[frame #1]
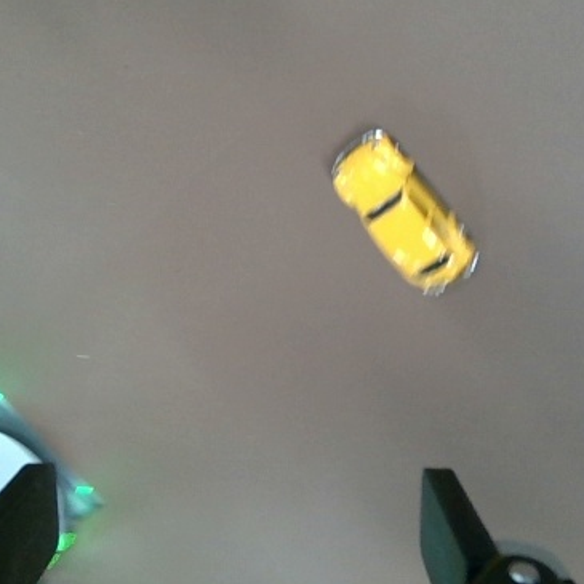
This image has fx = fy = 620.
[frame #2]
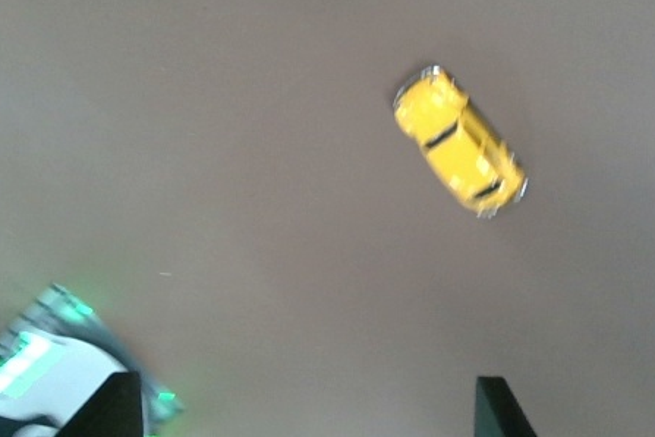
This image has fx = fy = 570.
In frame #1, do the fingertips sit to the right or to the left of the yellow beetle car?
left

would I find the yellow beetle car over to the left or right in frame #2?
right

